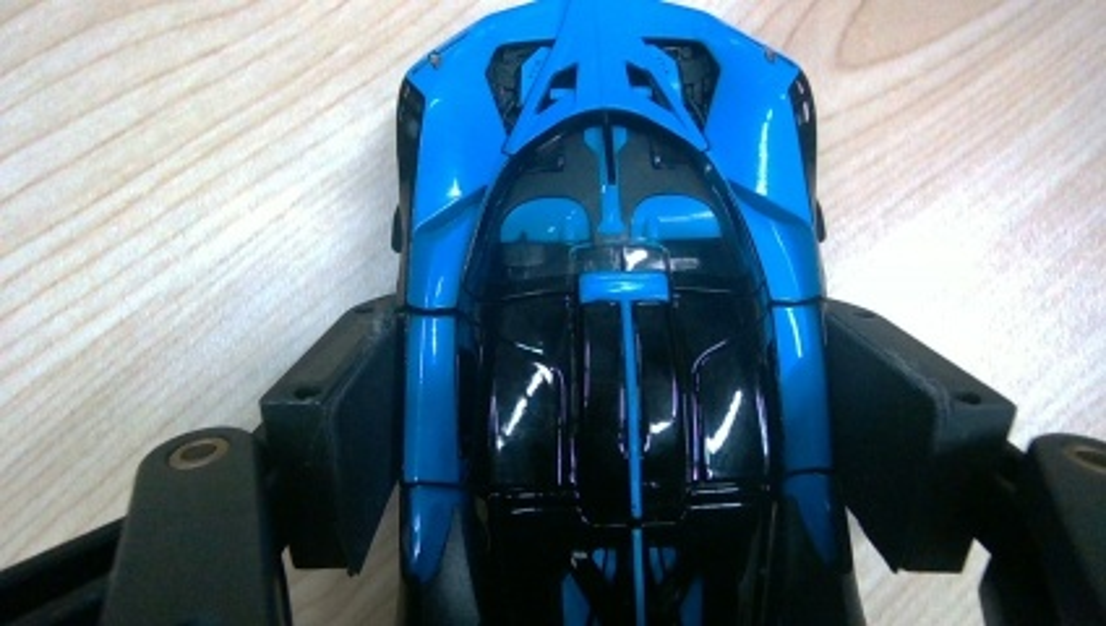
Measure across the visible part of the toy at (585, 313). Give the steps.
True size ≈ 5.9 cm
Endpoints: (400, 319), (820, 306)
Size in the image = √((820 − 400)² + (319 − 306)²) = 420 px
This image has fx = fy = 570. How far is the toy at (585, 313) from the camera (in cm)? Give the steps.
Depth = focal length × true size ÷ size in the image = 570 × 5.9 ÷ 420 = 8.0 cm
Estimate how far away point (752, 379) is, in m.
0.074
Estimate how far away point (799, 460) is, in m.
0.073
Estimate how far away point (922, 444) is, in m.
0.062
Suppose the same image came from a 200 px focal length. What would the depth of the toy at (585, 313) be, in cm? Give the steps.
Depth = focal length × true size ÷ size in the image = 200 × 5.9 ÷ 420 = 2.8 cm
